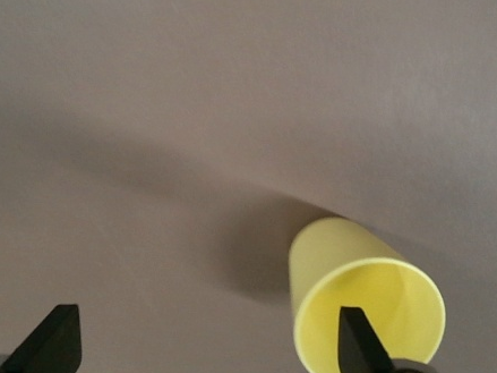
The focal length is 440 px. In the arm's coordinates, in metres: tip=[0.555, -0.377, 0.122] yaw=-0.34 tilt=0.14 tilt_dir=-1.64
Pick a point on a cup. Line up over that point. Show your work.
Cup: pixel (342, 264)
Going straight down, the gripper lands at: (213, 228)
Error right in the picture: about 0.057 m
Error up in the picture: about 0.012 m (measured parallel to the ground, though from here the point appears below the landing spot)
Picture right, in the arm's axes = (cos(yaw), sin(yaw)) = (cos(-0.34), sin(-0.34)) = (0.943, -0.333)
Picture up, in the arm's axes = (-sin(yaw), cos(yaw)) = (0.333, 0.943)
Move = error right * picture right + error up * picture up = 0.057 * (0.943, -0.333) + 0.012 * (0.333, 0.943) = (0.058, -0.008) m
Target = tip + move = (0.555, -0.377) + (0.058, -0.008) = (0.613, -0.385) m
Length of the move = sqrt(0.058^2 + (-0.008)^2) = 0.059 m
Lined up before moving (within 0.02 m)? 0.059 >= 0.02, so no
